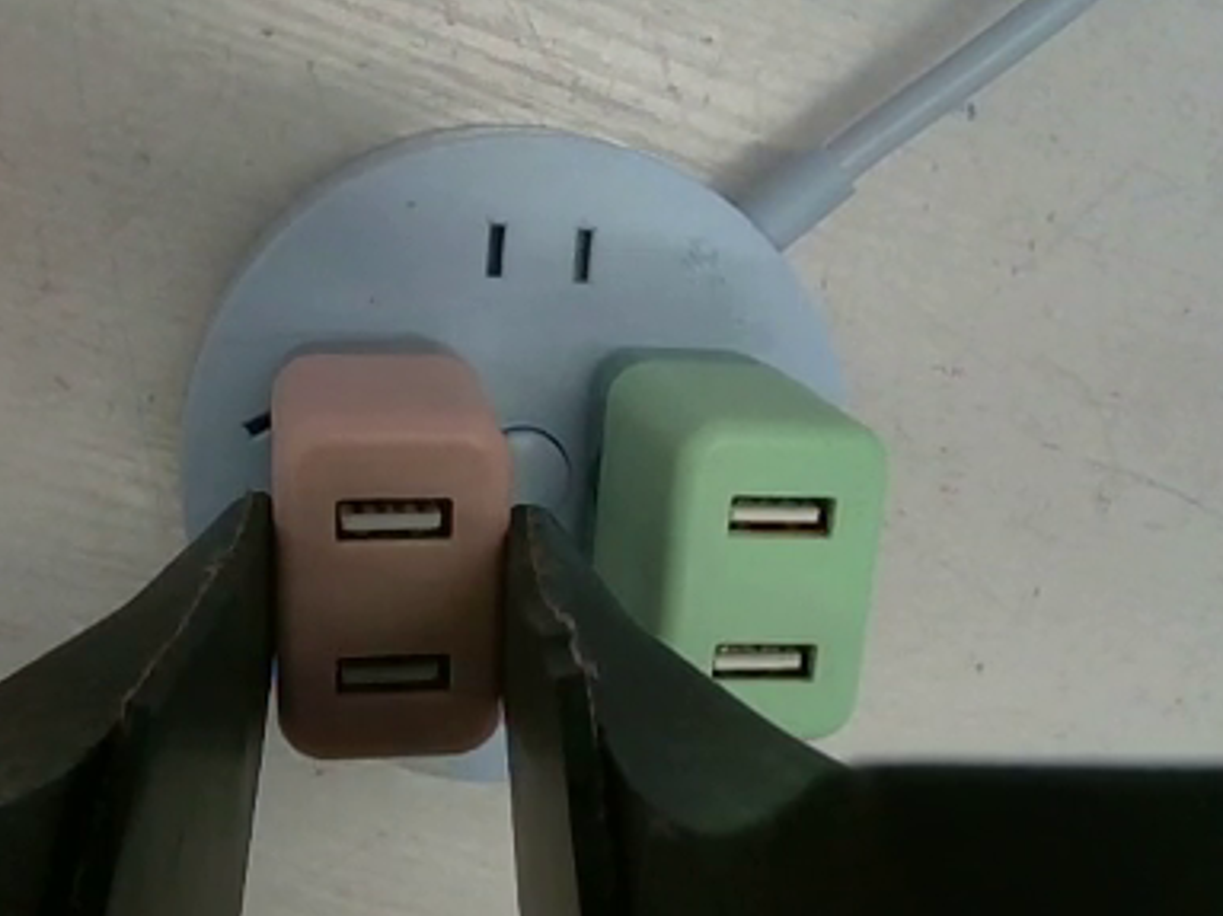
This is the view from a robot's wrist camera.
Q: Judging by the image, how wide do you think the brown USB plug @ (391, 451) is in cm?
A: 2.3
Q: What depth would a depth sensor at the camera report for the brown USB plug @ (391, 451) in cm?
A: 13.1
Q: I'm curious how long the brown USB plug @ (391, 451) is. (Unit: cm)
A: 4.7
